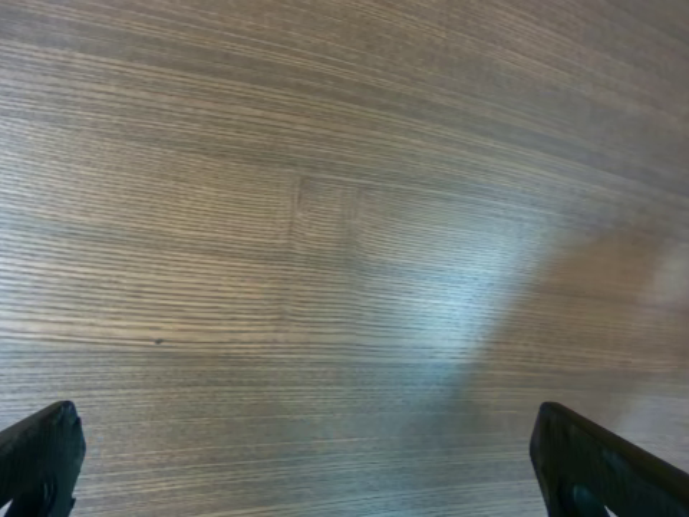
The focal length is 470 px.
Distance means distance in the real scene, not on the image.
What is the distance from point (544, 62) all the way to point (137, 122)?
28.6 cm

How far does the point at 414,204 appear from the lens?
29.5 centimetres

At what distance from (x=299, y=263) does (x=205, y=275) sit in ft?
0.171

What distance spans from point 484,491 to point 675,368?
215 millimetres

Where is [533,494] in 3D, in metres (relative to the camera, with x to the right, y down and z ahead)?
(0.132, 0.167, 0.336)

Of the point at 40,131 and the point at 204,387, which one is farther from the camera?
the point at 204,387

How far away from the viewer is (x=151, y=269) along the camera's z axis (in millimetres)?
226

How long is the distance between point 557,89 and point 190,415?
1.093ft

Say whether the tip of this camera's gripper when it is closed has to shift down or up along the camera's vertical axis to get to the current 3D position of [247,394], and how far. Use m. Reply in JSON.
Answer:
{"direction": "down", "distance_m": 0.039}

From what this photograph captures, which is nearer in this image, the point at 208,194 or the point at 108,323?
the point at 108,323

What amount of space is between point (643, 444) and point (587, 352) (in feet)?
0.335

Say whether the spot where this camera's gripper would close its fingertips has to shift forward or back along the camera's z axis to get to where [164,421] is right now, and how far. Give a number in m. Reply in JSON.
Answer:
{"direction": "forward", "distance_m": 0.133}

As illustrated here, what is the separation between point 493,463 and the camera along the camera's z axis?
12.63 inches

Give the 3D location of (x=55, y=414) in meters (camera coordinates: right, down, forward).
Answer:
(-0.054, 0.029, 0.082)

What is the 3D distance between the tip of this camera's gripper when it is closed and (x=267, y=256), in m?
0.165

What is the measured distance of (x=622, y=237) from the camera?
0.380m

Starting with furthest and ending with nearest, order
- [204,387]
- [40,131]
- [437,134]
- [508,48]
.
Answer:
[508,48]
[437,134]
[204,387]
[40,131]

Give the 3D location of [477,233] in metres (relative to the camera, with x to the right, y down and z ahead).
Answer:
(0.087, -0.017, 0.316)

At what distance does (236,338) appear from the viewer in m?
0.244

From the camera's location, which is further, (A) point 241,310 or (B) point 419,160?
(B) point 419,160

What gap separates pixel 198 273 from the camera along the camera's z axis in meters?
0.236

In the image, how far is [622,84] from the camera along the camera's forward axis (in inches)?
15.10

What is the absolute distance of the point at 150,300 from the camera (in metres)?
0.225

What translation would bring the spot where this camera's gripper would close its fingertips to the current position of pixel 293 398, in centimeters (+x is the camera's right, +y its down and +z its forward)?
(-2.1, 4.4, 16.3)

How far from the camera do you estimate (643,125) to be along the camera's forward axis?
15.53 inches

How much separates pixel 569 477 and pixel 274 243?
19.3 centimetres

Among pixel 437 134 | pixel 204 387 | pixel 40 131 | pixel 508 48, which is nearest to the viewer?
pixel 40 131
